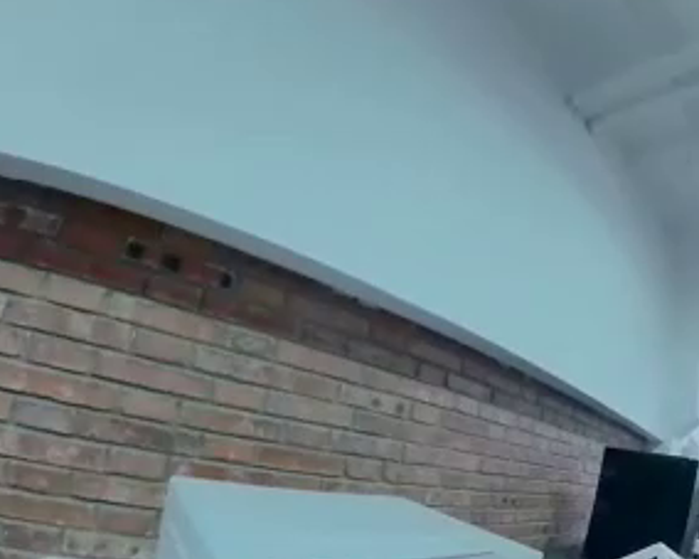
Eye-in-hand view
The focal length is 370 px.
**Question:** Depth to pixel (x=188, y=126), please.
**Answer:** about 68.3 centimeters

**Question:** Depth to pixel (x=311, y=220), please.
**Answer:** about 78.9 centimeters

**Question:** Depth to pixel (x=20, y=397), please.
**Answer:** about 50.6 centimeters

**Question:** Depth to pixel (x=252, y=469), please.
**Answer:** about 71.8 centimeters

**Question:** Depth to pixel (x=340, y=124), please.
**Answer:** about 90.0 centimeters

**Question:** Depth to pixel (x=444, y=434), please.
**Answer:** about 107.4 centimeters

**Question:** If I'm looking through this camera, how far away is pixel (x=350, y=456)?
**Answer:** about 86.9 centimeters

